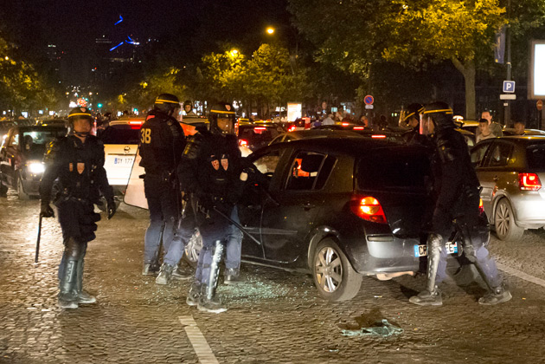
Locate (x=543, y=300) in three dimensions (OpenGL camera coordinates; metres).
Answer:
(2.60, -1.13, -7.57)

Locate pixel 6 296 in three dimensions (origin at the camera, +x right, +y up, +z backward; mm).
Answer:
(-2588, -1115, -7695)

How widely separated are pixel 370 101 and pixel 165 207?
95.2 feet

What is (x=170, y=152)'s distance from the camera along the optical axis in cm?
845

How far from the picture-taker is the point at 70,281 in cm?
722

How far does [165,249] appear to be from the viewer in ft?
28.4

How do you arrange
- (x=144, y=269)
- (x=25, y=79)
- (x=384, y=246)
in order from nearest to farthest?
(x=384, y=246) → (x=144, y=269) → (x=25, y=79)

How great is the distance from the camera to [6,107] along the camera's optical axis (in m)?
63.0

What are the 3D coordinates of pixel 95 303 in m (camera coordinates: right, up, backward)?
(-1.66, -1.14, -7.41)

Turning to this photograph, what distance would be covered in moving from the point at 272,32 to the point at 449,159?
48903mm

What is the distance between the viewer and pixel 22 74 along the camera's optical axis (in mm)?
55156

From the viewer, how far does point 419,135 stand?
10.0 m

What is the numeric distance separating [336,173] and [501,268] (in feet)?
9.78

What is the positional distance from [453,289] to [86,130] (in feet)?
13.0

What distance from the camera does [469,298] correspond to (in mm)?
7633

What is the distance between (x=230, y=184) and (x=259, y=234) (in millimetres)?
1054

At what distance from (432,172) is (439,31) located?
20702mm

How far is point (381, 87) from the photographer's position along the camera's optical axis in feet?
163

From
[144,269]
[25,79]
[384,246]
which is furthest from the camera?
[25,79]

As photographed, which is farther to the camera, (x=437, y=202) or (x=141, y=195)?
(x=141, y=195)

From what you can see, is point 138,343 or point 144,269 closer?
point 138,343

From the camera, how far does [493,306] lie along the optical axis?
7324 millimetres
